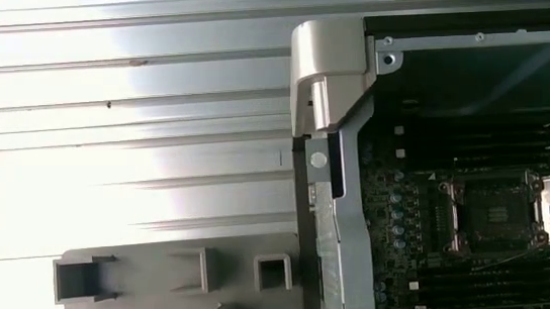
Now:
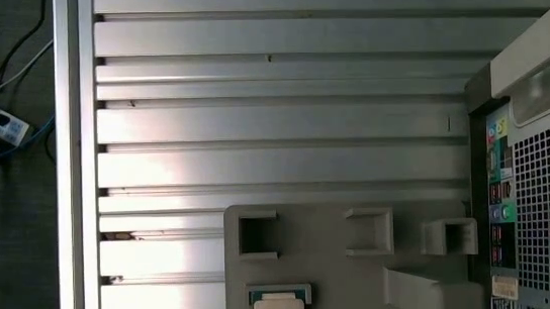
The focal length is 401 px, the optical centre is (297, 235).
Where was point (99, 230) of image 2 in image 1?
out of view
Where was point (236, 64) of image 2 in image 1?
[76, 112]
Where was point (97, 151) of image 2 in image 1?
out of view
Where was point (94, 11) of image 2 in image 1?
out of view
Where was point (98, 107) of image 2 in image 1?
out of view
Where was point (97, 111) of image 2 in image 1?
out of view
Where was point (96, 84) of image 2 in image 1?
out of view
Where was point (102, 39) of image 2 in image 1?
out of view
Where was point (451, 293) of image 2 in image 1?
out of view
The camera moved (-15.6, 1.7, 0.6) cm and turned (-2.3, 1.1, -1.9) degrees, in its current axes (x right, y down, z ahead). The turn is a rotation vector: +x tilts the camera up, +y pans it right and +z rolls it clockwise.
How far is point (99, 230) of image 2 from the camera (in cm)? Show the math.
In image 1: out of view, so can't triangulate
Depth ≈ 35.9 cm
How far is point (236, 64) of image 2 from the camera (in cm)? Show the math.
In image 1: (76, 112)
Lens distortion: small
With the camera's turn undone = (76, 112) rotated by (2.3, -1.1, 1.9) degrees = (67, 85)
Parallax in x = 67 - 236 = -169 px
Pixels from centre = 67 - 297 = -230 px
Depth = (focal length · move right - pixels from centre · move ahead) / parallax = (401 · (-15.6) - (-230) · 0.6) / (-169) = (-6255.6 - (-138)) / (-169) = -6117.6 / (-169) = 36.2 cm
